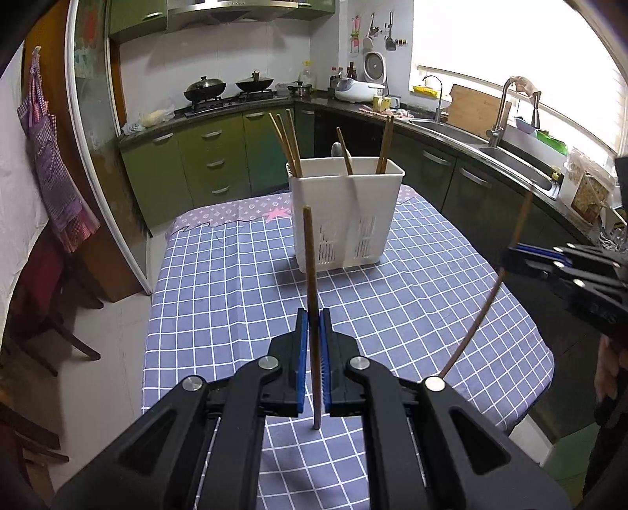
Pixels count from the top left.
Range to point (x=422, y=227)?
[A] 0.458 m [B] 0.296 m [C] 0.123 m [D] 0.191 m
A
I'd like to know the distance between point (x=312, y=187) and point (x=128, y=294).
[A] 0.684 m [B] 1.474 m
B
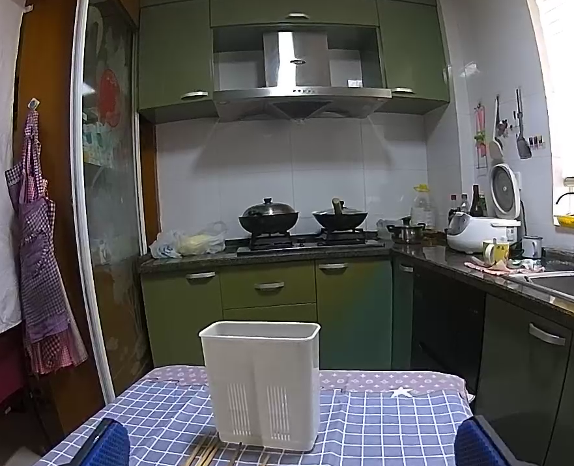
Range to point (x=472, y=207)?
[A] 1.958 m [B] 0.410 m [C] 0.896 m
A
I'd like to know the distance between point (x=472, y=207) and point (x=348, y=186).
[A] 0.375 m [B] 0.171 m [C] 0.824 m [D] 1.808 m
C
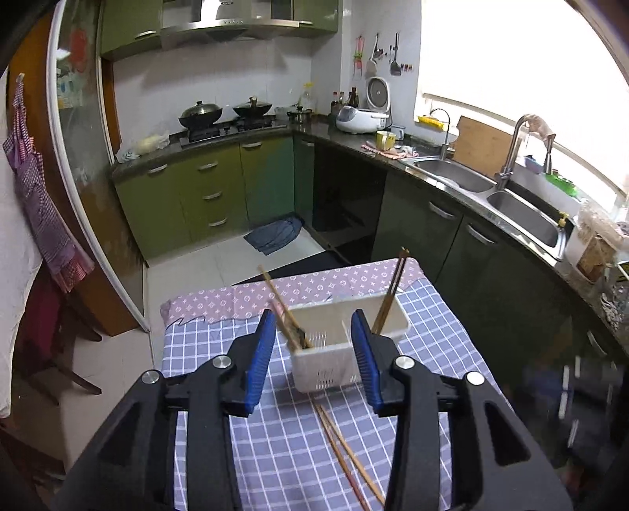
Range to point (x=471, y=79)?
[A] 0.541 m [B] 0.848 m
B
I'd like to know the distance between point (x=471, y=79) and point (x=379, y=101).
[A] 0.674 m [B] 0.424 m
A
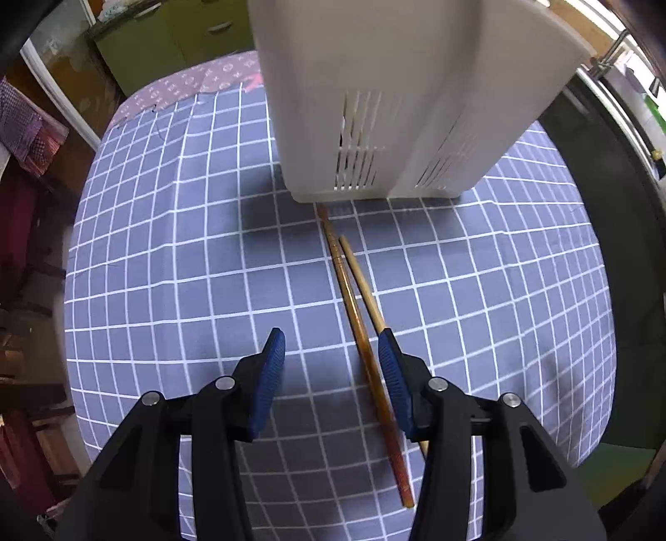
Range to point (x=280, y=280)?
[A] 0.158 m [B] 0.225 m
A
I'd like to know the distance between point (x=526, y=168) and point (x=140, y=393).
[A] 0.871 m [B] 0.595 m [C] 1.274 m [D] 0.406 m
D
